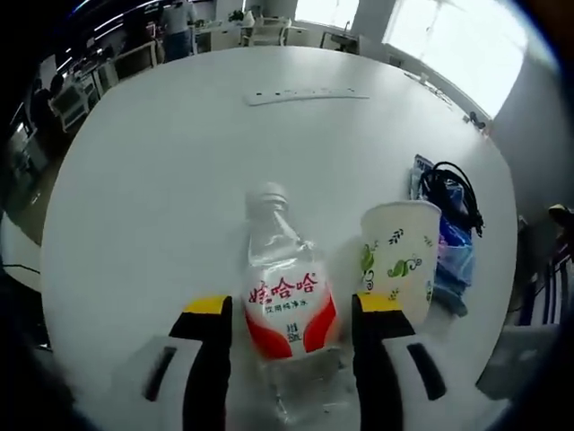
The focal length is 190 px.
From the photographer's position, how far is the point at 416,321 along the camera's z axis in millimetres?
87

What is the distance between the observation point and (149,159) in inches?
7.13

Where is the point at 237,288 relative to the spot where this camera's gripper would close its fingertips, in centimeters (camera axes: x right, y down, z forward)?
(-3.9, 0.6, 0.6)

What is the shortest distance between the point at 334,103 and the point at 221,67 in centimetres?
33.6

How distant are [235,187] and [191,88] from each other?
30.6 centimetres

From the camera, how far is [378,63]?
808mm

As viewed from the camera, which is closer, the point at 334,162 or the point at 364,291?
the point at 364,291

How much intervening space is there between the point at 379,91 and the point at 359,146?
351 millimetres

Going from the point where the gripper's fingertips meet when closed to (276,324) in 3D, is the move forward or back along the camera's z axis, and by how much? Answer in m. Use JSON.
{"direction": "back", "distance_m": 0.048}

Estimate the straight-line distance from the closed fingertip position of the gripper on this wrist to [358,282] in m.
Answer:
0.06

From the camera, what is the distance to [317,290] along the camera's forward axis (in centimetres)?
8.6

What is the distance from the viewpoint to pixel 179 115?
23.4 cm

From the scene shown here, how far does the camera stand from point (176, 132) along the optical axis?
0.21m

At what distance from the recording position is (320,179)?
0.20 m

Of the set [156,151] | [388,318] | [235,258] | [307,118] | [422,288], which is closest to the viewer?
[388,318]

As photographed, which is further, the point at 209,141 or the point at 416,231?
the point at 209,141

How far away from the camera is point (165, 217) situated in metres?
0.15

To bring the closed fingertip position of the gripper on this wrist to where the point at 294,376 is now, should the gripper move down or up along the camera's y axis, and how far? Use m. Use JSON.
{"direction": "down", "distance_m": 0.069}

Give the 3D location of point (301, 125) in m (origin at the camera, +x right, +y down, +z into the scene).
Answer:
(0.013, -0.124, 0.245)

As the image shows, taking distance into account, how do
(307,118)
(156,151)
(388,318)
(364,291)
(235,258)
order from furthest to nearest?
1. (307,118)
2. (156,151)
3. (235,258)
4. (364,291)
5. (388,318)

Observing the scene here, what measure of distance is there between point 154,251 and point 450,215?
1.020ft

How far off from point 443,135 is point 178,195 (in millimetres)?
605

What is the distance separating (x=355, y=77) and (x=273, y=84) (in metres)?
0.31

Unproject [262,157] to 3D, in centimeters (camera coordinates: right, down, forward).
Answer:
(-3.4, -6.2, 20.1)

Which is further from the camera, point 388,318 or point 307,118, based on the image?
point 307,118

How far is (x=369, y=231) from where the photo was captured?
0.13m

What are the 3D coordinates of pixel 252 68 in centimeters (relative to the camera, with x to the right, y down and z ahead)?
(-10.3, -37.0, 37.1)
